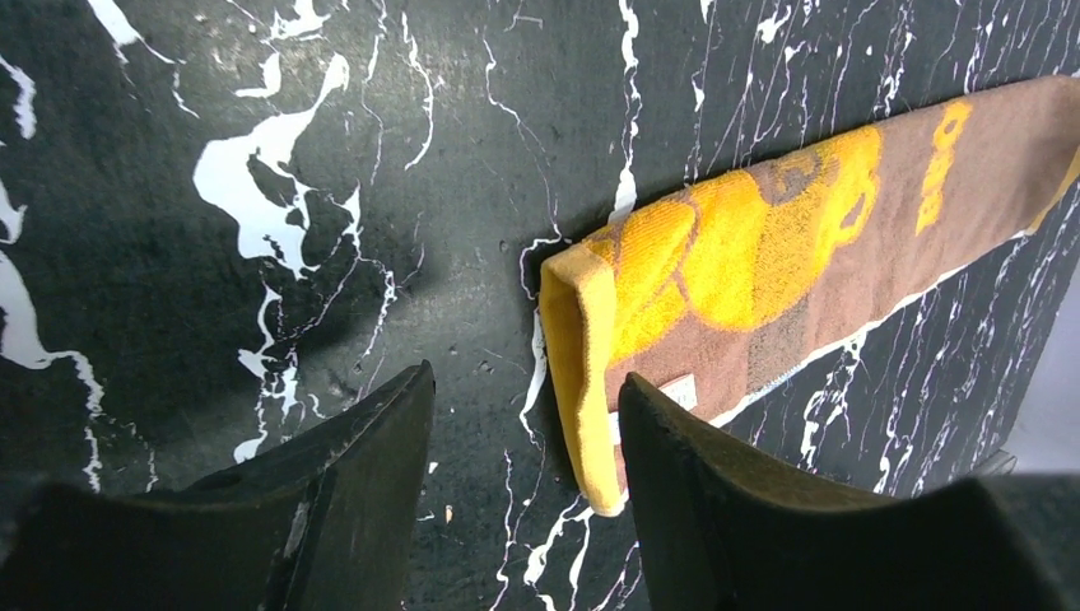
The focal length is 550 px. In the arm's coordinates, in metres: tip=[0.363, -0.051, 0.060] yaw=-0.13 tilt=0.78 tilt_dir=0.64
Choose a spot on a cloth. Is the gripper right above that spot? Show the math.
Cloth: pixel (717, 287)
Going straight down, the gripper lands at: (448, 329)
Offset right in the image ≈ 0.125 m
Offset up in the image ≈ -0.006 m, ignoring height (the point only appears above the landing spot because of the viewpoint)
Image right, in the arm's axes = (cos(yaw), sin(yaw)) = (cos(-0.13), sin(-0.13)) = (0.992, -0.130)
Image up, in the arm's axes = (-sin(yaw), cos(yaw)) = (0.130, 0.992)
Move = offset right * image right + offset up * image up = 0.125 * (0.992, -0.130) + (-0.006) * (0.130, 0.992) = (0.123, -0.022) m
New position = tip + move = (0.363, -0.051) + (0.123, -0.022) = (0.486, -0.073) m
Distance to move = sqrt(0.123^2 + (-0.022)^2) = 0.125 m
Lined up (within 0.02 m)? 0.125 >= 0.02, so no
